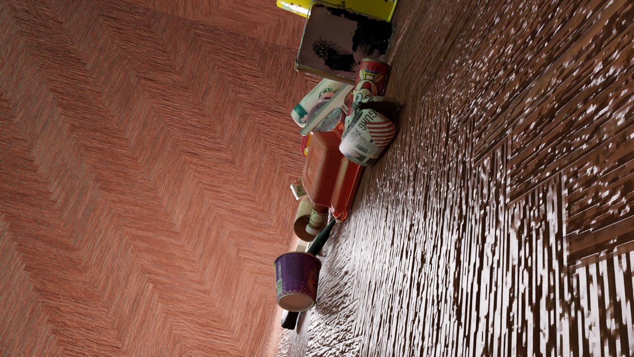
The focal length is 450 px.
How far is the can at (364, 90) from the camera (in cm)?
83.4
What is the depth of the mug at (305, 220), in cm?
115.9
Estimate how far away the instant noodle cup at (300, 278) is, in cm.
100.1
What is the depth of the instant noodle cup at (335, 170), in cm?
89.6
